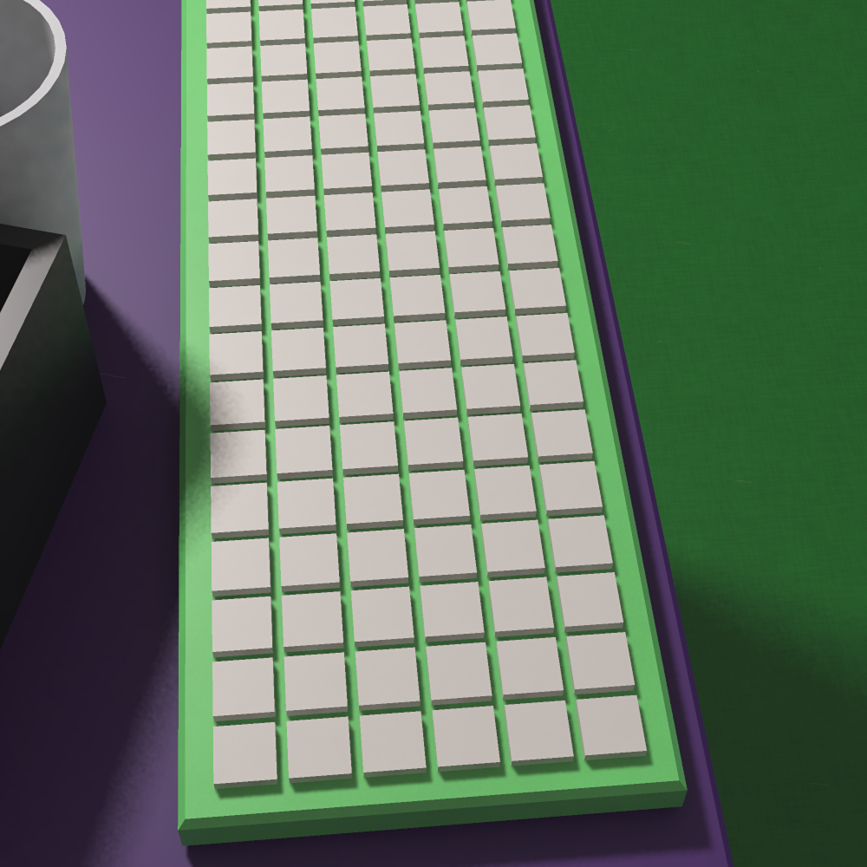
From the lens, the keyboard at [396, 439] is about 19.0 in away.
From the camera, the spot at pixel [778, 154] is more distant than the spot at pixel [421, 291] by 48.9 in.
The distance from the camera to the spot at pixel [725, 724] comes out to 53.2 in.
